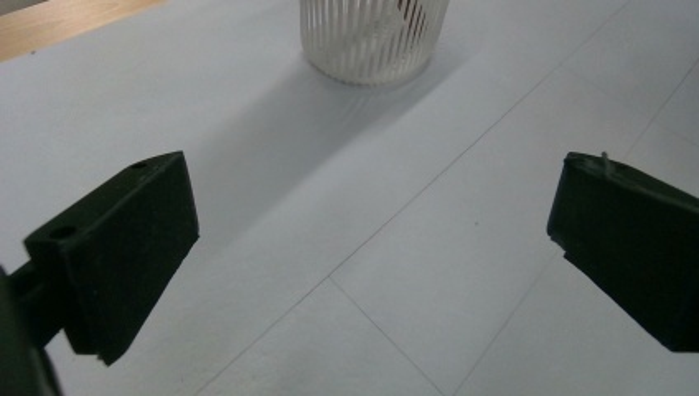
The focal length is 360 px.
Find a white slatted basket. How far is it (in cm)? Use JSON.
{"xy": [375, 38], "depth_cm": 25.9}
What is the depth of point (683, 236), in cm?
6.1
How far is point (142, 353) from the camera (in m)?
0.184
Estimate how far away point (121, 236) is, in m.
0.064
